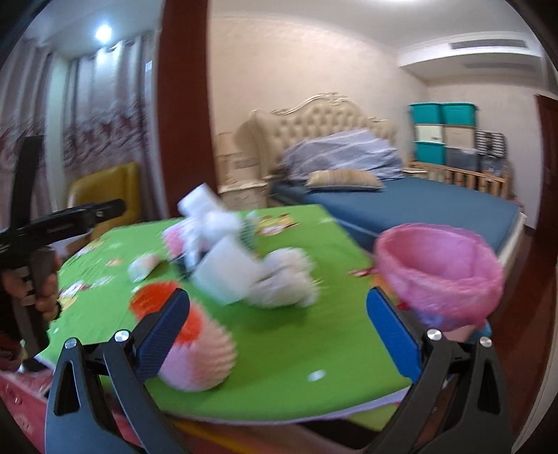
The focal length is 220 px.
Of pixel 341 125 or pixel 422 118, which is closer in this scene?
pixel 341 125

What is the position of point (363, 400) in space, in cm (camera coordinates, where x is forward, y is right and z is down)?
(12.9, 7.3, 14.3)

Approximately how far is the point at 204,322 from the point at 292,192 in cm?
159.9

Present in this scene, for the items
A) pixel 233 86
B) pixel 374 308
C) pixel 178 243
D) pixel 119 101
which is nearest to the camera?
pixel 374 308

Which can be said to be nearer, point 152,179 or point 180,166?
point 180,166

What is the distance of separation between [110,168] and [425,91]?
5.033m

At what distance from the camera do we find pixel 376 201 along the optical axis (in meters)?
1.152

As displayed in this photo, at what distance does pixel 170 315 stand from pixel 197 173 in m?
0.955

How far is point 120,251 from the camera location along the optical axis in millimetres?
470

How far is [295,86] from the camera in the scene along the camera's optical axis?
2.054 metres

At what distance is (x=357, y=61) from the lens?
85.84 inches

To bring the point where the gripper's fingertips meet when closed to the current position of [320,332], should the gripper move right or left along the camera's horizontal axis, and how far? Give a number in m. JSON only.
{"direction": "right", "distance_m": 0.046}

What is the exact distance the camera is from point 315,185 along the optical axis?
146.5cm

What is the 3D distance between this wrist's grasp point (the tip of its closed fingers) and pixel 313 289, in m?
0.130

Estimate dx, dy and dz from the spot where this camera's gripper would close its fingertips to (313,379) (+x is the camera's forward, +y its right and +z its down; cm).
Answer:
(3.1, 3.1, 9.8)

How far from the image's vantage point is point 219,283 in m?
0.247

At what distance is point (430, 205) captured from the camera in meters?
1.010

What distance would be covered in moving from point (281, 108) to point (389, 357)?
2411 mm

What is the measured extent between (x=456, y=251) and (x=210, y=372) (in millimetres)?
456

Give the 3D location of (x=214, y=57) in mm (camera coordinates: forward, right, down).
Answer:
(1683, -679, -1862)

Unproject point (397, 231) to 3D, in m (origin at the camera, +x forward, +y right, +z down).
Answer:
(0.370, 0.229, 0.002)

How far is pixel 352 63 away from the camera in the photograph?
2165 mm

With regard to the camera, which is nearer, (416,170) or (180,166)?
(180,166)

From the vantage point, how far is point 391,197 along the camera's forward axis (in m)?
1.203

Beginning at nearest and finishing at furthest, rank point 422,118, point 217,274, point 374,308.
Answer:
point 374,308 < point 217,274 < point 422,118

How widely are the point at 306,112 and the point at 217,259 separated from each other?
228.7 centimetres

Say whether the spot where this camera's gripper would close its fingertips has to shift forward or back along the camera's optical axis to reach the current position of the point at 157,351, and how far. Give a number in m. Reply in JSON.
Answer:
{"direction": "back", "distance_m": 0.062}
